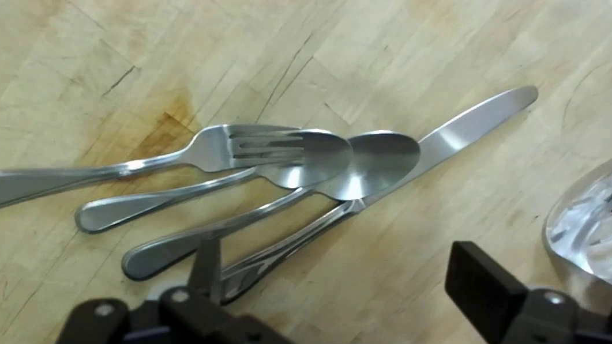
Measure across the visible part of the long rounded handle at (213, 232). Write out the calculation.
Real size ~ 13.0 cm
Edges: (123, 271), (312, 190)
Size in pixels = sqrt((312 - 123)**2 + (271 - 190)**2) = 206 px
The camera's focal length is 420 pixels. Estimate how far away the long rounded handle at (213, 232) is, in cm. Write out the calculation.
Depth = focal length * real size / size in pixels = 420 * 13.0 / 206 = 26.5 cm
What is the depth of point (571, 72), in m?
0.28
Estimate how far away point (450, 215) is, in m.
0.30
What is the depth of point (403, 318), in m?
0.33
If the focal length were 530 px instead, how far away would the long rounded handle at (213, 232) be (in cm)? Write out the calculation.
Depth = focal length * real size / size in pixels = 530 * 13.0 / 206 = 33.4 cm
